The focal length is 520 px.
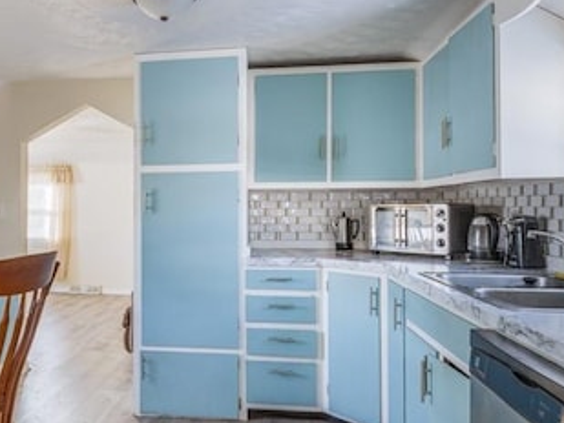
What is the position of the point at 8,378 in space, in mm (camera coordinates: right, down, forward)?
(-823, 505, 1427)

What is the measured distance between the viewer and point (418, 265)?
261 centimetres

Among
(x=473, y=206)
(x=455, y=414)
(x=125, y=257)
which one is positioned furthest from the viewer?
(x=125, y=257)

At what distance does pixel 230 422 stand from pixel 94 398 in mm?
915

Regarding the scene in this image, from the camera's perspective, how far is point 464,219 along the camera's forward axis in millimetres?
3060

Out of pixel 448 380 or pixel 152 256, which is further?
pixel 152 256

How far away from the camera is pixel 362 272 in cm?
281

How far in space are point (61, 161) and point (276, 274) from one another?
565 cm

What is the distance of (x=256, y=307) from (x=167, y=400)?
2.46 ft

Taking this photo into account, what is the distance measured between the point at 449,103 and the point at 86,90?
2.37 m

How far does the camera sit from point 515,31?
2.31m

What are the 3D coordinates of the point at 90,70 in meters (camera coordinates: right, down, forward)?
(-1.30, -0.96, 3.39)

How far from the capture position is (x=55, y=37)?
8.91 ft

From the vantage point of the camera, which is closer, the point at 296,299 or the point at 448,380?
the point at 448,380

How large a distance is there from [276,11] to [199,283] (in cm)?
148

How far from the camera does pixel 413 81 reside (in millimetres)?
3378

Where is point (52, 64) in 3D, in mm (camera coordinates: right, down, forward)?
(-1490, -956, 3202)

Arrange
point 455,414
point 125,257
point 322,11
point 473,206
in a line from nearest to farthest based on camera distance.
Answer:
1. point 455,414
2. point 322,11
3. point 473,206
4. point 125,257

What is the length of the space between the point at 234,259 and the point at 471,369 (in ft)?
5.42

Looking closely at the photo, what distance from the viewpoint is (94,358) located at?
4011 millimetres

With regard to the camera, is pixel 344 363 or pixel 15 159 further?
pixel 15 159

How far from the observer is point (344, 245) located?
349 centimetres

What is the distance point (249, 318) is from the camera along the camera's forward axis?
2.97 meters
